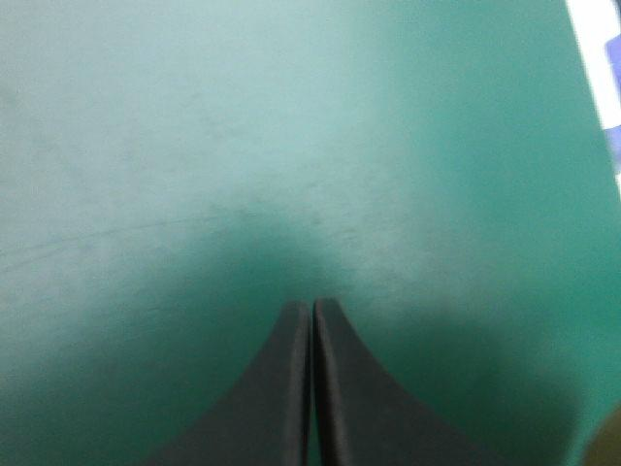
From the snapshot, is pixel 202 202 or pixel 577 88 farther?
pixel 577 88

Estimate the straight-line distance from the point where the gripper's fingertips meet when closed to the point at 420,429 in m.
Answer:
0.056

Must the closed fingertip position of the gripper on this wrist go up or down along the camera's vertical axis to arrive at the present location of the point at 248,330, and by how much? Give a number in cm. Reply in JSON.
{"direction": "down", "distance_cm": 4.2}

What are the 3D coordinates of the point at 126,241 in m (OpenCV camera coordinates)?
(-0.097, 0.017, 0.259)

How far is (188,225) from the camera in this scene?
11.18 inches

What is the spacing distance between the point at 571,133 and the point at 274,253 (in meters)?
0.368

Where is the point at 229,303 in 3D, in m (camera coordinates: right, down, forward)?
(-0.046, 0.057, 0.288)

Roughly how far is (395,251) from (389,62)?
170 millimetres

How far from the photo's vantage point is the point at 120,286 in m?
0.252

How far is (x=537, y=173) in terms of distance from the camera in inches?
18.30

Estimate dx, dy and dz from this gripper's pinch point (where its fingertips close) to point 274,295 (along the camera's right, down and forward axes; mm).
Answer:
(-23, 24, 189)

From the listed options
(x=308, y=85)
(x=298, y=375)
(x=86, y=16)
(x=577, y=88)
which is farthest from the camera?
(x=577, y=88)

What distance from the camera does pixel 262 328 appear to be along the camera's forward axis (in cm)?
29.8

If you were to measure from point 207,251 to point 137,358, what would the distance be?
7.0 centimetres

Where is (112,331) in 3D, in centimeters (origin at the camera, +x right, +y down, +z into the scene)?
(-9.8, 6.2, 24.4)

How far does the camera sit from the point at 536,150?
471 millimetres

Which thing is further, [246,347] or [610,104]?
[610,104]

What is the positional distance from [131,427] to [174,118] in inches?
6.79

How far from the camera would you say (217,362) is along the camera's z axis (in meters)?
0.275

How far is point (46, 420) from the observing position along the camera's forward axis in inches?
8.57

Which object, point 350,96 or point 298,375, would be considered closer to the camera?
point 298,375

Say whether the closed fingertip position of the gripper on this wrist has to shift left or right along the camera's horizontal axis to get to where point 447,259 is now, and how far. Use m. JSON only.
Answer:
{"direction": "right", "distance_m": 0.123}

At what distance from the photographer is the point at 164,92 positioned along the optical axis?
0.967ft

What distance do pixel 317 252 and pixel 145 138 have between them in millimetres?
139

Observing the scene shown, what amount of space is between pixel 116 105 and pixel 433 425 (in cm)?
25.8

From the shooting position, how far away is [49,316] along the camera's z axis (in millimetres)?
229

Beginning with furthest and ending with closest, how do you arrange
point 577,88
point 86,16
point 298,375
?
point 577,88 > point 86,16 > point 298,375
